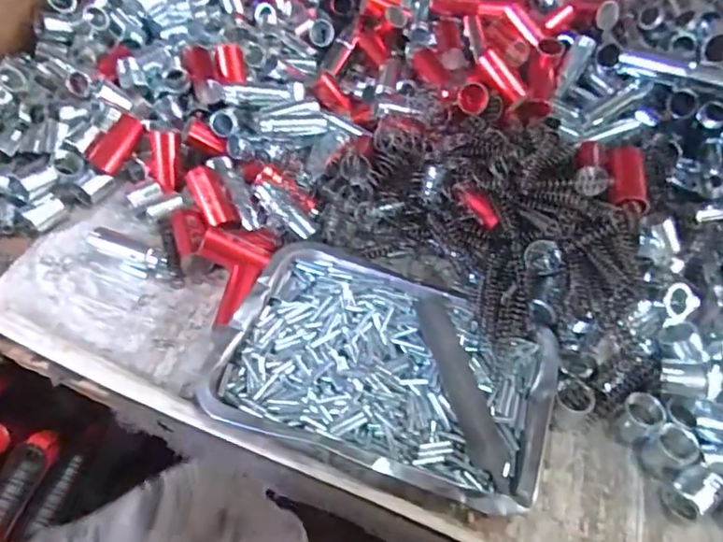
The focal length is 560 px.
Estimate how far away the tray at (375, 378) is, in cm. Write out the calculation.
Edges: (215, 339), (542, 460)
Physical size ≈ 28.0 cm
Size in pixels = √((542 − 215)² + (460 − 339)²) = 349 px
Distance from the camera = focal length × physical size / size in pixels = 560 × 28.0 / 349 = 44.9 cm
